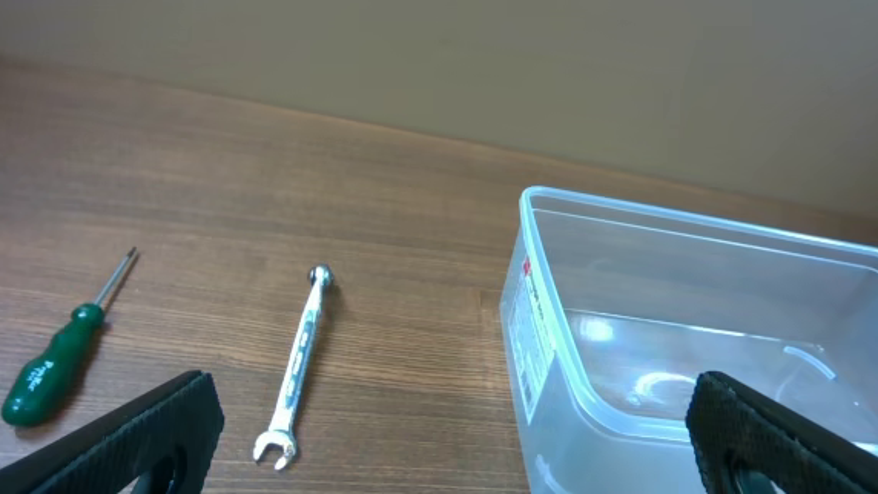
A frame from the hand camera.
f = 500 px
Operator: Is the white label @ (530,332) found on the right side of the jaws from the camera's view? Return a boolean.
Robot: true
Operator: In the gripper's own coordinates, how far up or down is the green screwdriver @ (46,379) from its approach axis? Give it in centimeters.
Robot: down by 10.3 cm
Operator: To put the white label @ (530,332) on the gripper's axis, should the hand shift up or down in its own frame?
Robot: down
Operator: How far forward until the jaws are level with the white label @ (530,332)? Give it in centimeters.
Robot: approx. 14.5 cm
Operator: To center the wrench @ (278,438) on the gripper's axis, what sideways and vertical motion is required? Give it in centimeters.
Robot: left by 8.9 cm and down by 13.4 cm
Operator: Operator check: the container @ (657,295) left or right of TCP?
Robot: right
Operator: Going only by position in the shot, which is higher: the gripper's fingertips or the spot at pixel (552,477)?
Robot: the gripper's fingertips
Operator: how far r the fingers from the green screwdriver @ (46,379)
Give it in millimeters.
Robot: approx. 250 mm
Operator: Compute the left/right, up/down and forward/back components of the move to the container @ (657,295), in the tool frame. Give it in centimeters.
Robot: right by 15.2 cm, down by 14.8 cm and forward by 24.6 cm
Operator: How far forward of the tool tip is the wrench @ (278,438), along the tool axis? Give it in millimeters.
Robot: approx. 102 mm
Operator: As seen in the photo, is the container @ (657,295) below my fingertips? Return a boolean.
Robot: false
